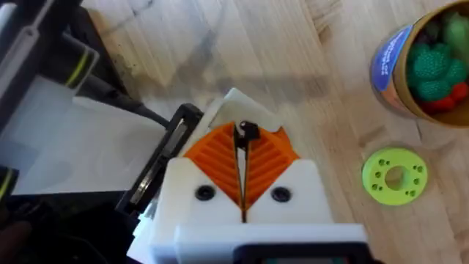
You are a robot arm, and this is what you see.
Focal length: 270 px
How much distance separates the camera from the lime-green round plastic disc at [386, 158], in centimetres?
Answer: 39.1 centimetres
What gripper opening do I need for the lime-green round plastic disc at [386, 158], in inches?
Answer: 3.6 inches
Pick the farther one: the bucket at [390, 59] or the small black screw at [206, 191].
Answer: the bucket
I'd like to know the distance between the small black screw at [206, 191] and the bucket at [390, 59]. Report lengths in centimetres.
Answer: 29.8 centimetres
